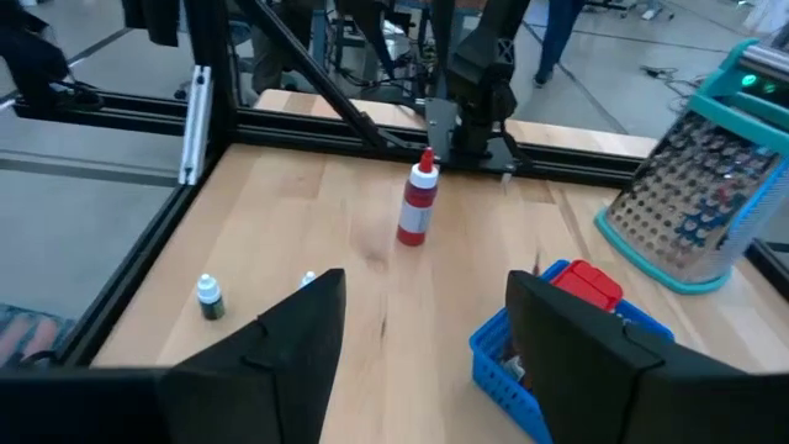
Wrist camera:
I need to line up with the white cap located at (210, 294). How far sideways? left by 6.5 inches
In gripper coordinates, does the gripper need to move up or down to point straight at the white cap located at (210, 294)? down
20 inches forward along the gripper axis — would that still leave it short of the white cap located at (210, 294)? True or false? false
